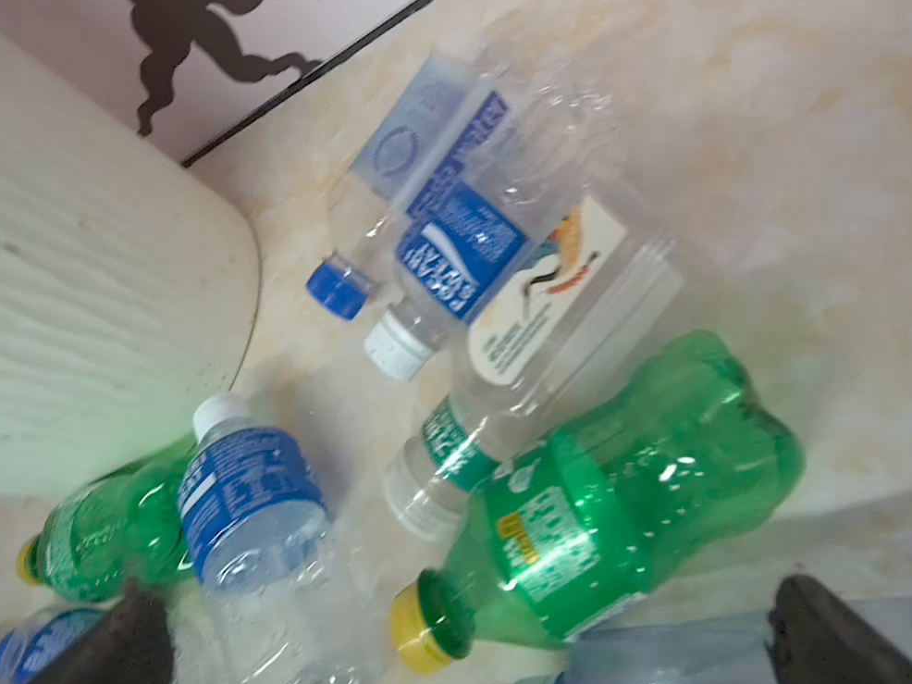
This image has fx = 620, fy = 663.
If the green bottle @ (671, 469) were picked up and set down right beside the blue cap @ (331, 284), would it have moved mostly toward the camera or away from the camera? Answer: Away from the camera
If a sheet were pulled sideways across the picture so it covered the blue cap @ (331, 284) before the green bottle @ (671, 469), which side would it come from, left or right? Answer: Left
With col = int(2 * x / width), which index would the green bottle @ (671, 469) get, column 0 or column 1? Answer: Column 1
